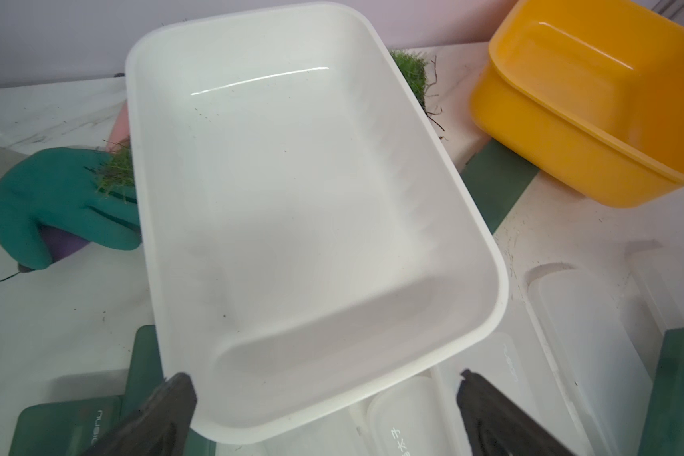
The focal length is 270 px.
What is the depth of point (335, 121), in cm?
33.2
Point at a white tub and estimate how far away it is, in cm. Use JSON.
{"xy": [306, 216], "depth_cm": 28.5}
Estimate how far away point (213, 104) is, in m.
0.324
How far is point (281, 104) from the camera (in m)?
0.332
